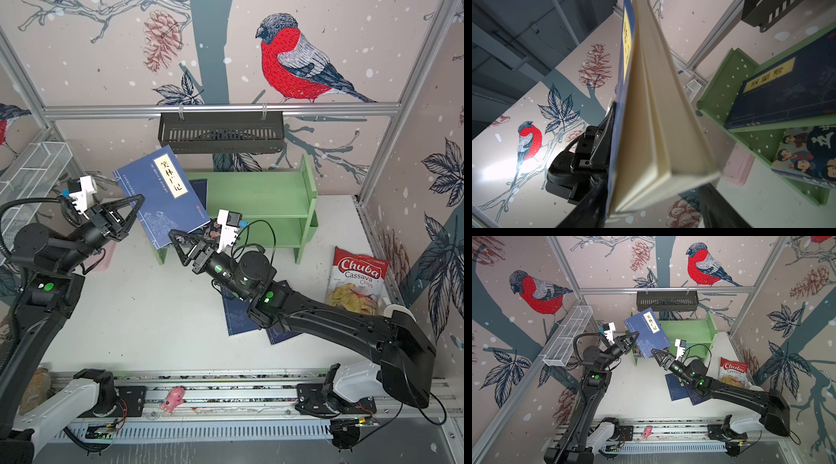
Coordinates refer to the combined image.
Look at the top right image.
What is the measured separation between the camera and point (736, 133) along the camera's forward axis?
0.294m

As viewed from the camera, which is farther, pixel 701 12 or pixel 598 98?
pixel 598 98

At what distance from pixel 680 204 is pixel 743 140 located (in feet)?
1.587

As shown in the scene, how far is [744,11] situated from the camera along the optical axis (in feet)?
1.039

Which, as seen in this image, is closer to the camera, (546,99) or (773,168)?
(773,168)

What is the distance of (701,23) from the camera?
53.6 cm

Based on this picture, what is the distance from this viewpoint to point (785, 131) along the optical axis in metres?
0.310

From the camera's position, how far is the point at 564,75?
2.070 ft

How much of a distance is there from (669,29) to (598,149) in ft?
2.170

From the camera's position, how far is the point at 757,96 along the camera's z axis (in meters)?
0.242

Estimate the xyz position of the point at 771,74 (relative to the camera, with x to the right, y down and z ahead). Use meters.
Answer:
(0.222, -0.065, 0.242)

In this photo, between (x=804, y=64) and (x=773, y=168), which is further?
(x=773, y=168)

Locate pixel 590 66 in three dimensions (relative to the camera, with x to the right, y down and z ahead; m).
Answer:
(-0.327, -0.220, 0.662)

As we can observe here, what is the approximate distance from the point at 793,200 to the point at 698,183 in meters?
0.476

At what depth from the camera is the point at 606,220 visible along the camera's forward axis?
88 mm

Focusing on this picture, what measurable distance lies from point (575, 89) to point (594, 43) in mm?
258

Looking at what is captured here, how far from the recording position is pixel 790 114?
16.8 centimetres

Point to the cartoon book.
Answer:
(806,156)
